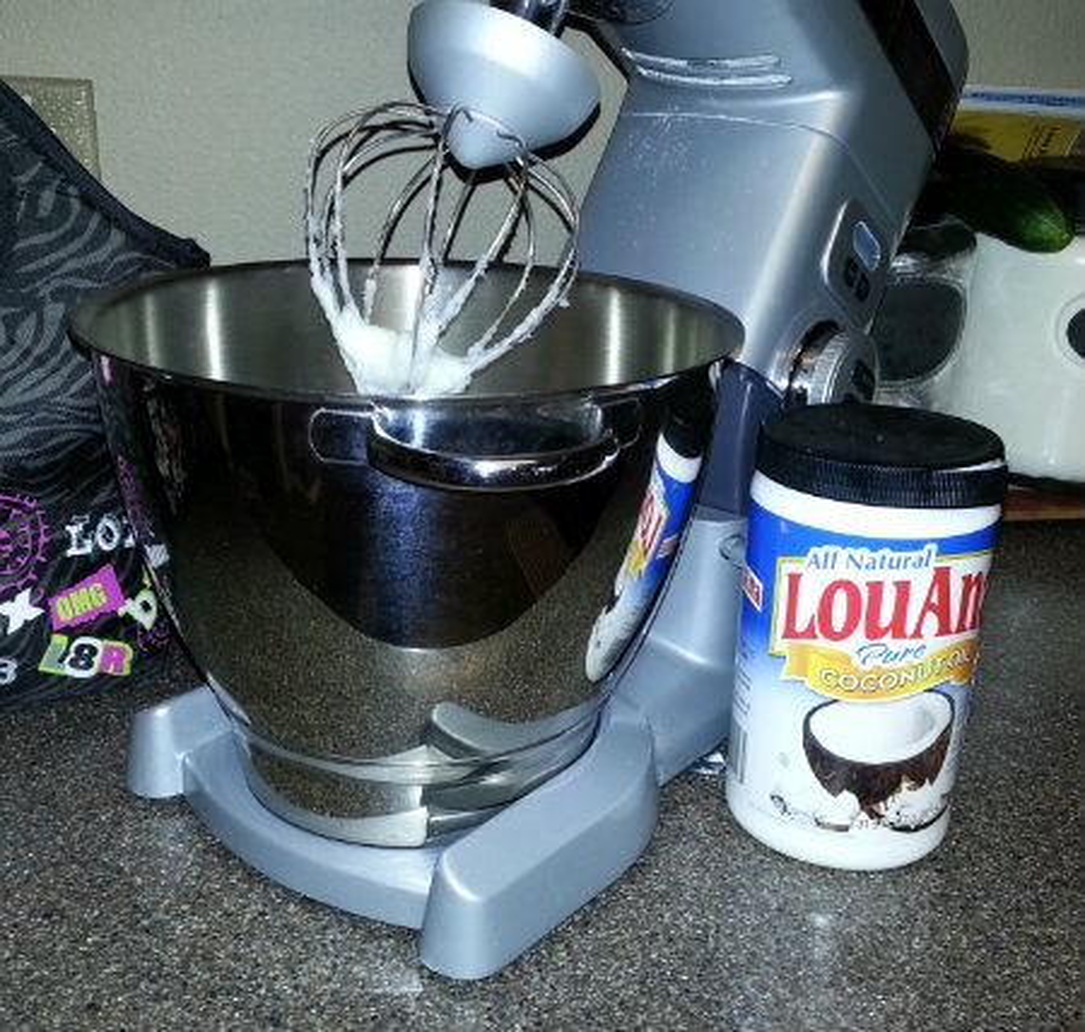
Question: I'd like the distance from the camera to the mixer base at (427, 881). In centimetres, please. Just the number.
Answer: 70.0

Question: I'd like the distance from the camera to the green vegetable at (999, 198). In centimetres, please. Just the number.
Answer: 99.9

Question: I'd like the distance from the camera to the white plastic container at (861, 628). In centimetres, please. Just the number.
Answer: 70.8

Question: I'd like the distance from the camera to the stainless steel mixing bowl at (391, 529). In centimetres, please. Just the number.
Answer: 64.1

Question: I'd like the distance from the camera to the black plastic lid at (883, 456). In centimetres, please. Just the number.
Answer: 69.8

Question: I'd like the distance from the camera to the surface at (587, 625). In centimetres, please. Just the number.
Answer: 69.7

